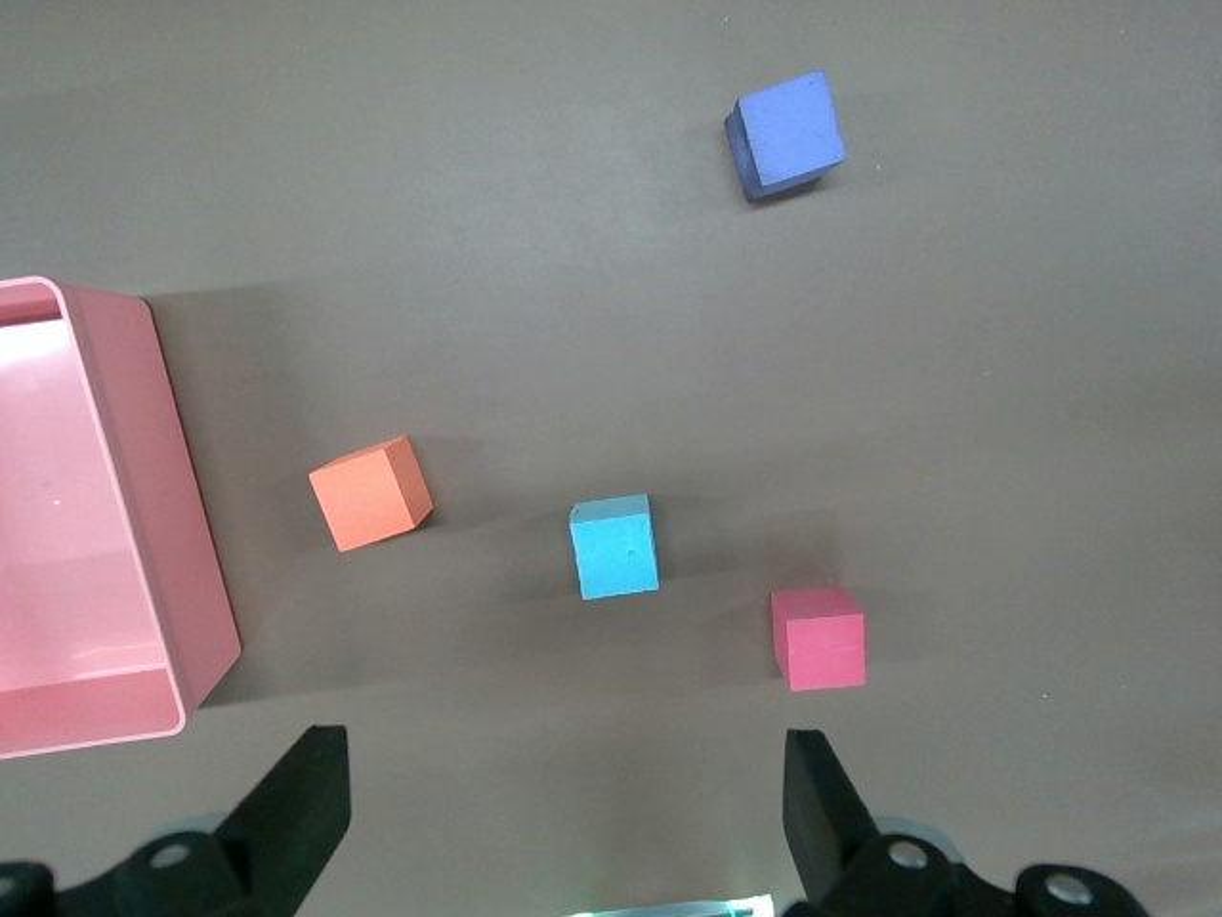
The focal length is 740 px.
Swiping on a touchscreen showing this image from the orange block seen at (x=371, y=491) straight over to the blue block seen at (x=613, y=530), would the swipe go right or left?
A. left
B. right
-> B
Pulling the orange block seen at (x=371, y=491) to centre it in the picture: is the leading edge its left or right side?
A. right
B. left
-> A
